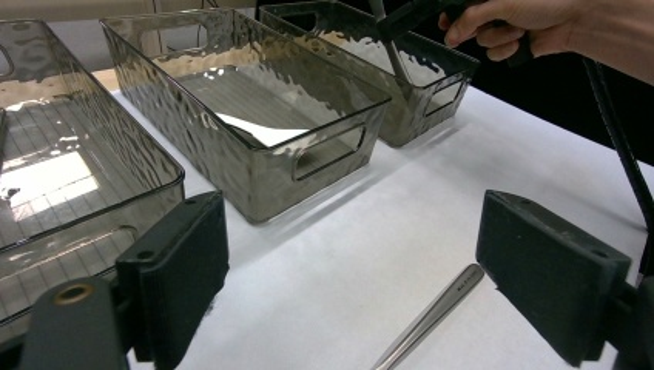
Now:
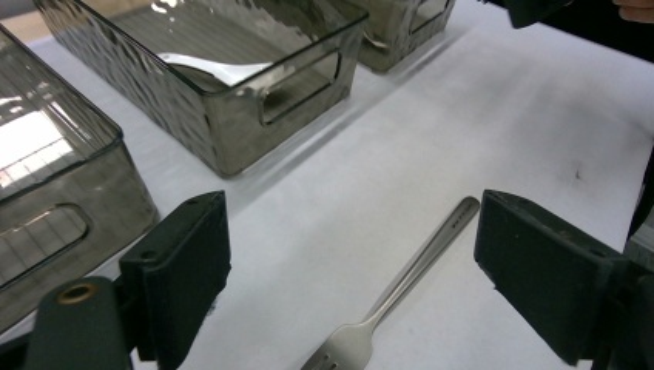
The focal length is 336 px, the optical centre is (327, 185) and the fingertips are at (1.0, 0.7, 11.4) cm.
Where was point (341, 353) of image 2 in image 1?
out of view
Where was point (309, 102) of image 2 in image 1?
[333, 166]
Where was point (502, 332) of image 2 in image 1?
out of view
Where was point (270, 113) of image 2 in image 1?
[298, 171]
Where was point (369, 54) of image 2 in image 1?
[387, 131]
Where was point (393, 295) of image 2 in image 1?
[401, 347]
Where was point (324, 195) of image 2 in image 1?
[341, 248]
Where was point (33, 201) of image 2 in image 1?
[104, 221]
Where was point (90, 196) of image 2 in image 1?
[147, 222]
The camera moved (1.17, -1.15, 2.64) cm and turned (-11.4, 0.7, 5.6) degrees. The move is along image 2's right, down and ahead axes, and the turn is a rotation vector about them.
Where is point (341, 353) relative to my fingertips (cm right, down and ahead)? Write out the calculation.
Match in image 1: out of view, so can't triangulate
Estimated depth: about 18.0 cm
Right of the camera = (x - centre x) * depth / focal length = (341 - 327) * 18.0 / 336 = 0.8 cm
Down from the camera = (y - centre y) * depth / focal length = (353 - 185) * 18.0 / 336 = 9.0 cm
Offset = (right, down, depth) - fingertips = (0.8, 9.0, 18.0) - (1.0, 0.7, 11.4) = (-0.2, 8.3, 6.6) cm
Between the fingers? no
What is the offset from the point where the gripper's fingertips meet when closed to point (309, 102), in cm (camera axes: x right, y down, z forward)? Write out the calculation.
Match in image 1: (333, 166)
Lens distortion: small
Corrected for the turn = (333, 166) rotated by (11.4, -0.7, -5.6) degrees = (324, 97)
Shift in x = 324 - 309 = 15 px
Pixels from centre = 324 - 327 = -3 px
Depth = (focal length * move right - pixels from centre * move ahead) / shift = (336 * 1.17 - (-3) * 2.64) / 15 = (393.12 - (-7.92)) / 15 = 401.04 / 15 = 26.7 cm
Right of the camera = (x - centre x) * depth / focal length = (309 - 327) * 26.7 / 336 = -1.4 cm
Down from the camera = (y - centre y) * depth / focal length = (102 - 185) * 26.7 / 336 = -6.6 cm
Offset = (right, down, depth) - fingertips = (-1.4, -6.6, 26.7) - (1.0, 0.7, 11.4) = (-2.4, -7.3, 15.3) cm
Between the fingers? no
